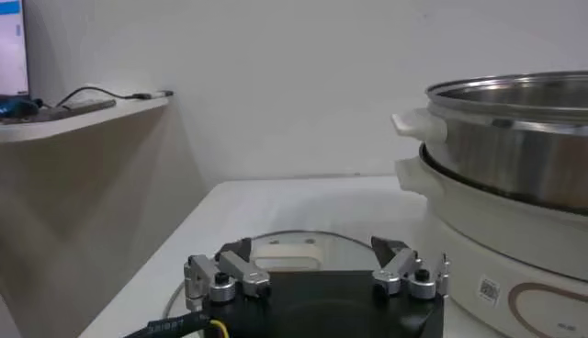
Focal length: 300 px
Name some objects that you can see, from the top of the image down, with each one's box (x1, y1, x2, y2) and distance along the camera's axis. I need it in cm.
1. stainless steel steamer pot: [392, 72, 588, 214], 21.9 cm
2. white electric cooker: [396, 147, 588, 338], 25.5 cm

